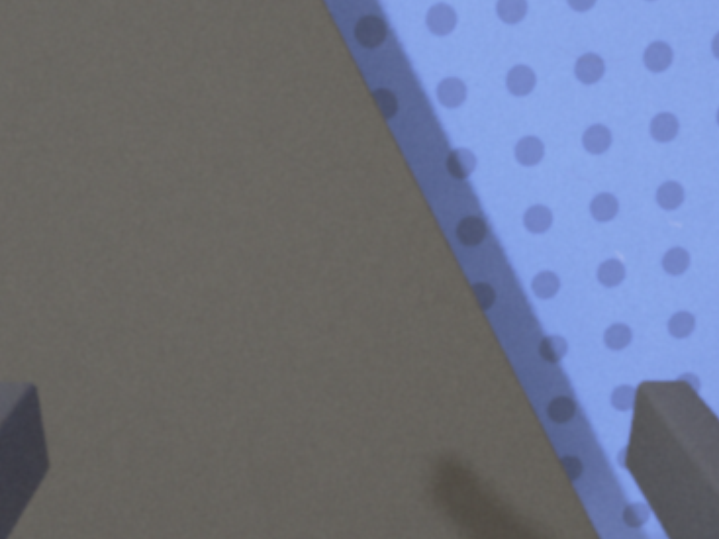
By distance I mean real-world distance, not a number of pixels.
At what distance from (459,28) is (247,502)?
15.8cm

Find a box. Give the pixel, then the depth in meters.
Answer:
(161, 271), 0.202 meters

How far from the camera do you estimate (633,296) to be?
0.872 ft

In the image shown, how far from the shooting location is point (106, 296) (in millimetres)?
202

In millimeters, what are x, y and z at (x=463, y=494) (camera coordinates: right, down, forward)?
(29, 64, 218)

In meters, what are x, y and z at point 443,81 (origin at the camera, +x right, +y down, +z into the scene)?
(0.027, -0.060, 0.249)

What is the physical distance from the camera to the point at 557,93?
9.92 inches

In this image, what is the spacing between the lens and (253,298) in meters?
0.205

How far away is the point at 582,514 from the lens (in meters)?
0.222

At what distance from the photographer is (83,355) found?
204mm

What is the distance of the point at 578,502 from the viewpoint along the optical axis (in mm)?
221

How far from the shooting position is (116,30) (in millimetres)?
191
